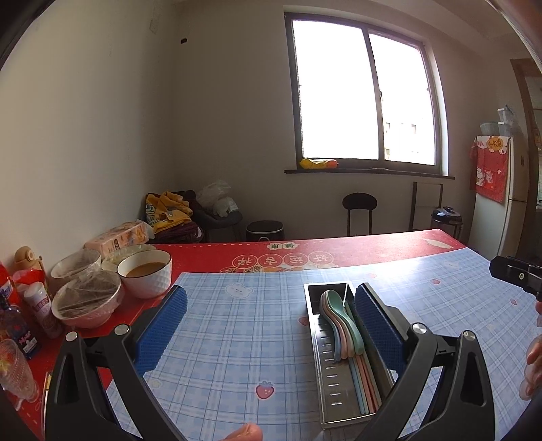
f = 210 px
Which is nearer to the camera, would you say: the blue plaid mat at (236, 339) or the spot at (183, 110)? blue plaid mat at (236, 339)
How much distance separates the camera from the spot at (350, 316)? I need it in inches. 12.9
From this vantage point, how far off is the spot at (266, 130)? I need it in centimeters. 127.6
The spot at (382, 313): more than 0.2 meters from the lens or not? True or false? false
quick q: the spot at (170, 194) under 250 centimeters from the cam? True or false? true
